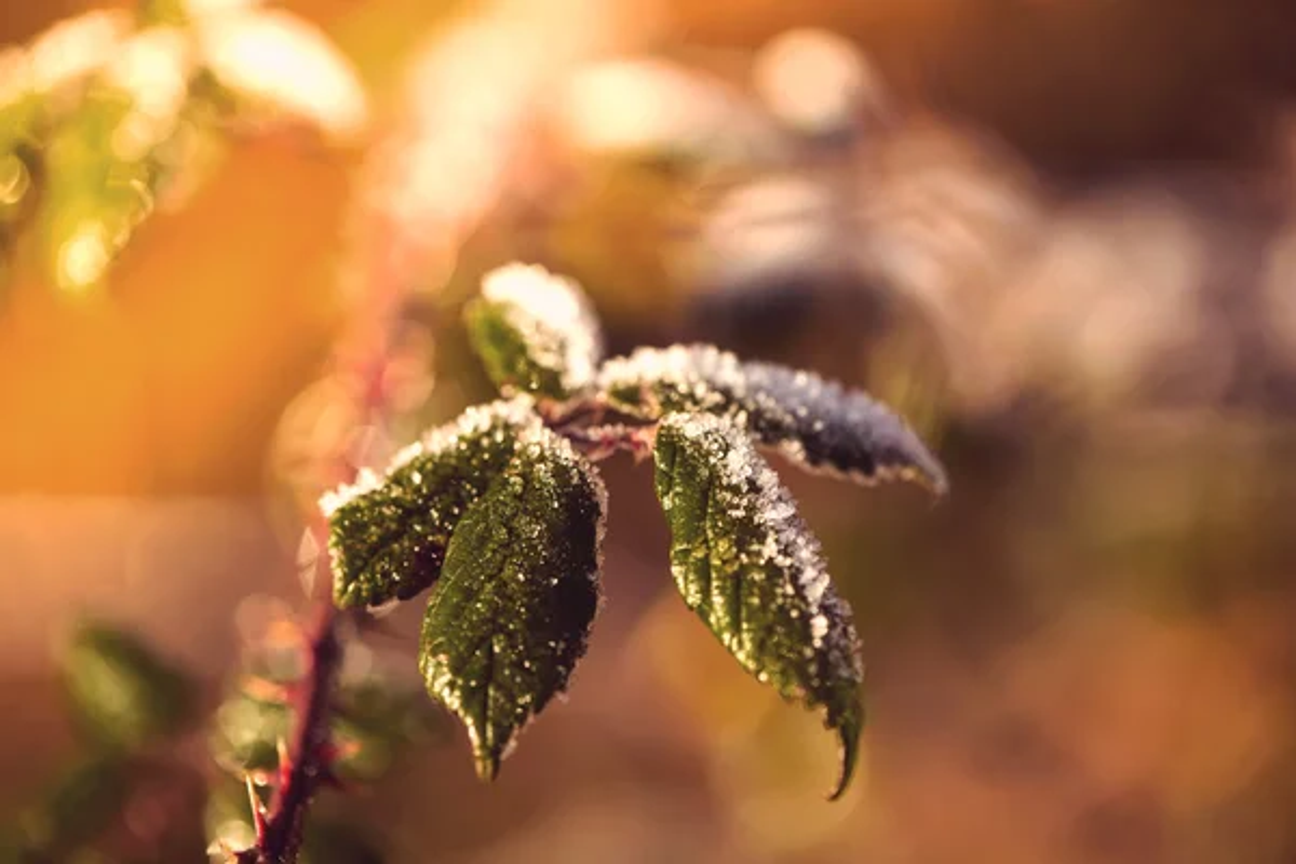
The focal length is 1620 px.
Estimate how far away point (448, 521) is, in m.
0.180
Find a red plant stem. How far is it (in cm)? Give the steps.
Location: (305, 744)
Edges: (279, 860), (322, 558)
Size in pixels = sqrt((322 - 279)**2 + (860 - 558)**2) = 305 px
Physical size ~ 3.6 cm
Depth = focal length * physical size / size in pixels = 1620 * 3.6 / 305 = 19.1 cm
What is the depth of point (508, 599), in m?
0.168
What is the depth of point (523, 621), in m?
0.167
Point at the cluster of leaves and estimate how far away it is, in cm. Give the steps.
Location: (551, 513)
Edges: (331, 525), (945, 487)
Size in pixels = sqrt((945 - 331)**2 + (525 - 487)**2) = 615 px
Physical size ~ 6.7 cm
Depth = focal length * physical size / size in pixels = 1620 * 6.7 / 615 = 17.6 cm
